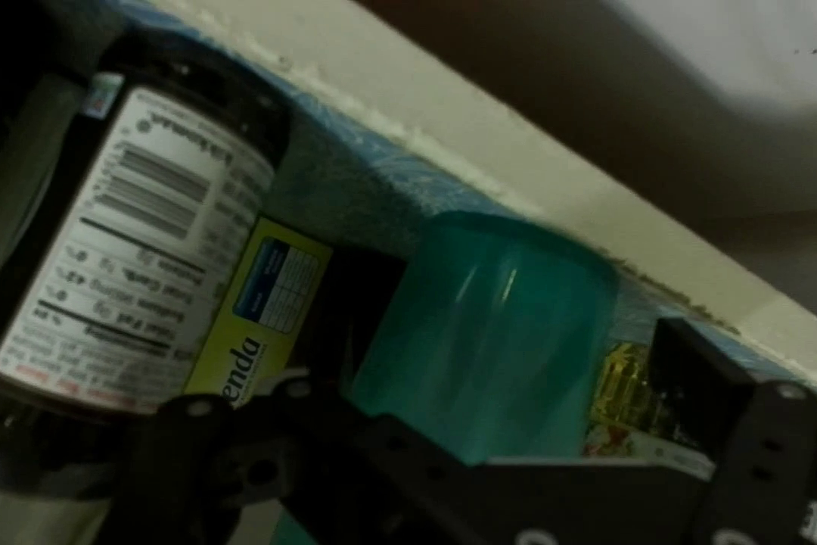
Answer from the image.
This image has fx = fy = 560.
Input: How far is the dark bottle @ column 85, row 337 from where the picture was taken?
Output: 106 mm
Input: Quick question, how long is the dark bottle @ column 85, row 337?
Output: 97 mm
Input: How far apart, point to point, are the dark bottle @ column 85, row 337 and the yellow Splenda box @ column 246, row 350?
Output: 226 mm
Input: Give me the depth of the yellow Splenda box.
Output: 328 mm
